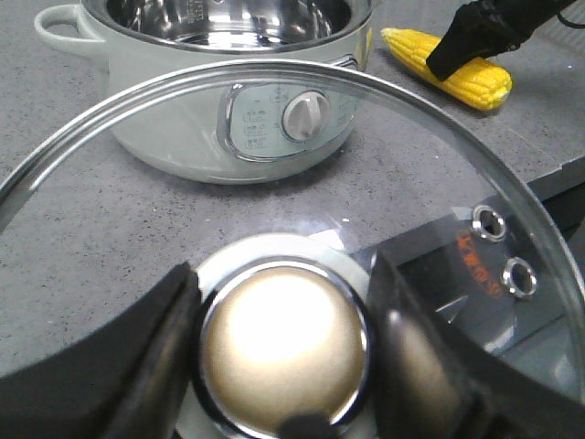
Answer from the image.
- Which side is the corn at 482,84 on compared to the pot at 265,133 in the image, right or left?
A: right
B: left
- A: right
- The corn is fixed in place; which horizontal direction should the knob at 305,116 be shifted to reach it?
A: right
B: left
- A: right
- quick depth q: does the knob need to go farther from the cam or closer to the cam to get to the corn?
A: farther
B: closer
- A: farther
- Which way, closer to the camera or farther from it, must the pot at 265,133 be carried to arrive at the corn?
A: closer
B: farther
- B: farther
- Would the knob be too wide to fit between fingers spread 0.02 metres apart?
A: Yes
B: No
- A: Yes
